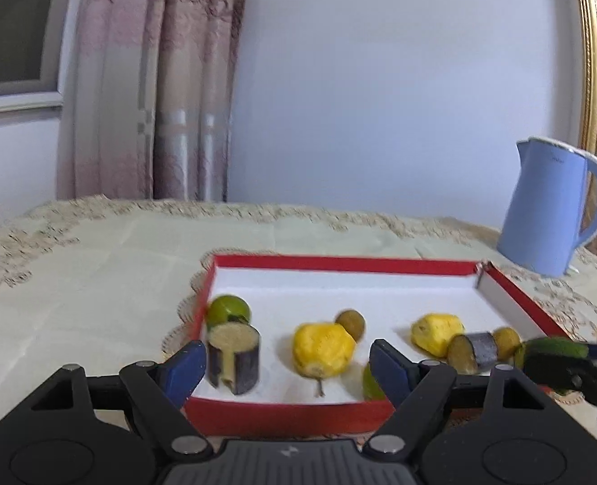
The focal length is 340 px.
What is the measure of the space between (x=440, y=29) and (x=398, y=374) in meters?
1.210

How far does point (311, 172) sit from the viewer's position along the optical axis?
48.26 inches

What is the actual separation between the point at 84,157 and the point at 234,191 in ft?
2.284

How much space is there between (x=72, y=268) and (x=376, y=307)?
0.333 metres

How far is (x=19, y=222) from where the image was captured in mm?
435

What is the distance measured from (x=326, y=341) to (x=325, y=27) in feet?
3.926

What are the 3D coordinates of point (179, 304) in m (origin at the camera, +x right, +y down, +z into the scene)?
(-0.109, 0.056, 0.291)

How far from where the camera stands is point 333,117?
3.757 feet

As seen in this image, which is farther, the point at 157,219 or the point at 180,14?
the point at 180,14

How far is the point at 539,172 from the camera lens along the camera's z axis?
46.1cm

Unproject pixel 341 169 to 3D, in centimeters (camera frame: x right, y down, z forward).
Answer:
(15.3, -26.2, 118.9)

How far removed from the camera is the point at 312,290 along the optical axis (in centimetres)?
33.5

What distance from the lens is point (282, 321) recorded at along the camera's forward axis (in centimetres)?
28.1

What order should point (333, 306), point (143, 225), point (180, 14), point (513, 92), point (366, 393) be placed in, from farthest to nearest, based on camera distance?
1. point (513, 92)
2. point (180, 14)
3. point (143, 225)
4. point (333, 306)
5. point (366, 393)

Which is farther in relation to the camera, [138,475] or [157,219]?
[157,219]

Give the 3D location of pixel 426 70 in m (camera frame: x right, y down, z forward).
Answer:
(0.433, -0.588, 0.979)

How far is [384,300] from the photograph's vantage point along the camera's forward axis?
12.92 inches

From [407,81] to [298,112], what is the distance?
1.351 ft

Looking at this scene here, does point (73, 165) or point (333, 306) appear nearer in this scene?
point (333, 306)

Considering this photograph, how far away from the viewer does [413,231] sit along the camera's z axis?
57.9 centimetres

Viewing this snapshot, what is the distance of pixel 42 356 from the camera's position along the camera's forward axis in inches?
7.52

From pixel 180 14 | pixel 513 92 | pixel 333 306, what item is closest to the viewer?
pixel 333 306
